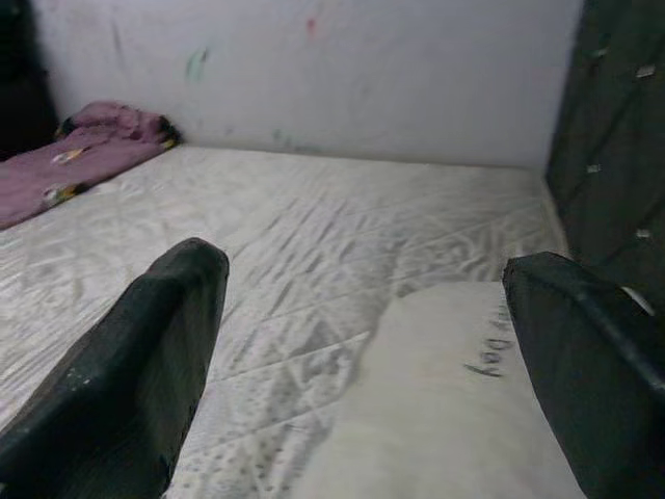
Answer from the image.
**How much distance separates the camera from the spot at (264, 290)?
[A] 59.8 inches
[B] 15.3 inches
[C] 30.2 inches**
[C] 30.2 inches

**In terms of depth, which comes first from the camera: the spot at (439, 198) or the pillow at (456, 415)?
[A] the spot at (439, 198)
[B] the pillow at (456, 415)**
[B] the pillow at (456, 415)

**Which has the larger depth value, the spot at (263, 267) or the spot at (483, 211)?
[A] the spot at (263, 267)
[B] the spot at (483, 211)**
[B] the spot at (483, 211)

